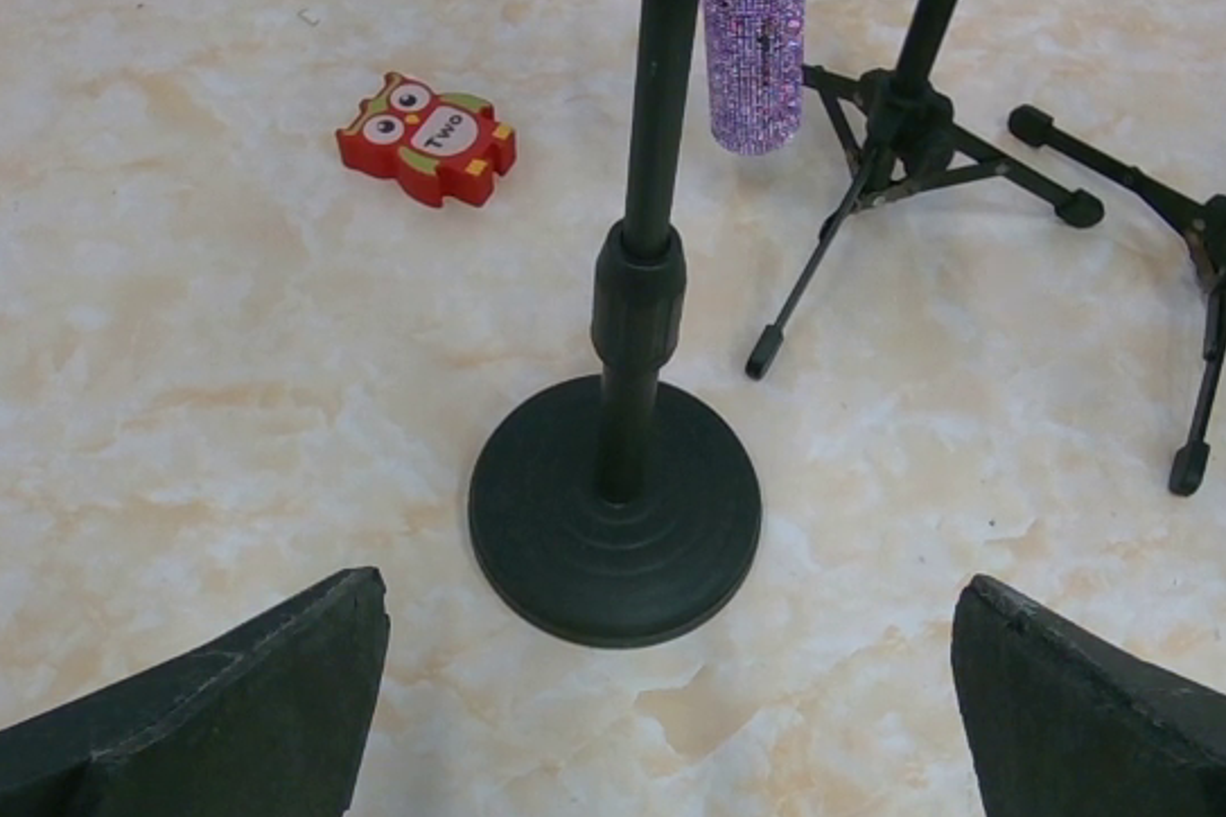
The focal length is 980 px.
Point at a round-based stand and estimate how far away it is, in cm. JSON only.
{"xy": [613, 574], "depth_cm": 34.7}
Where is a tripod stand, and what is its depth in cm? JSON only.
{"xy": [913, 136], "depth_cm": 40.2}
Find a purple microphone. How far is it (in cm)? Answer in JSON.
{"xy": [752, 5], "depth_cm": 34.8}
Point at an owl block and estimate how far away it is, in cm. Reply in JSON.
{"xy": [427, 141], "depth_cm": 43.3}
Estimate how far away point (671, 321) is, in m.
0.261
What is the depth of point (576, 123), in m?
0.472
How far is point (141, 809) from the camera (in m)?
0.081
